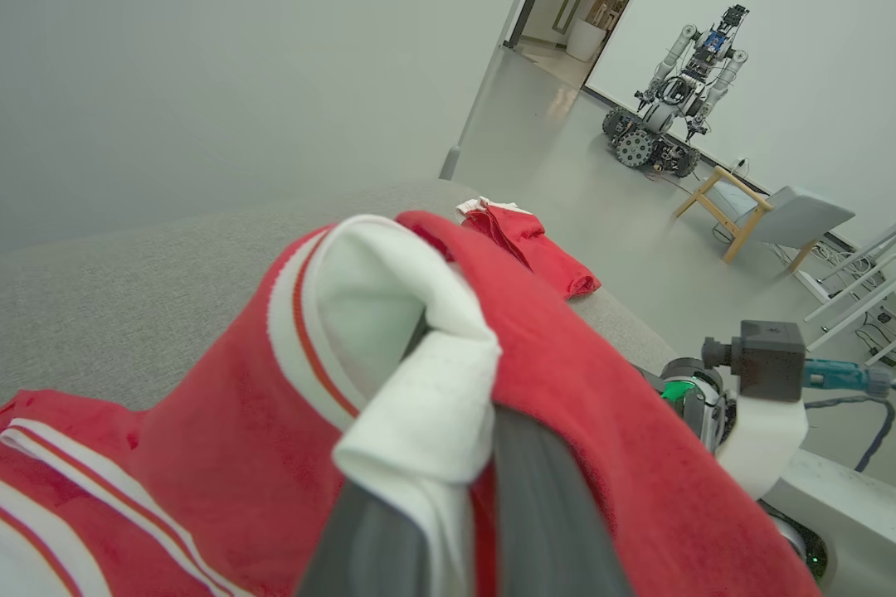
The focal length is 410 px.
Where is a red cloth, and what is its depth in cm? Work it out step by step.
Position in the image: (515, 230)
Edges: (483, 209), (594, 290)
Apparent span = sqrt((594 - 483)**2 + (290 - 209)**2) = 137 px
Physical span ~ 17.7 cm
Depth = focal length * physical span / apparent span = 410 * 17.7 / 137 = 53.0 cm
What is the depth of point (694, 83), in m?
2.809
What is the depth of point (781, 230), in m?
2.346
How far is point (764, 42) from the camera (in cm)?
289.5
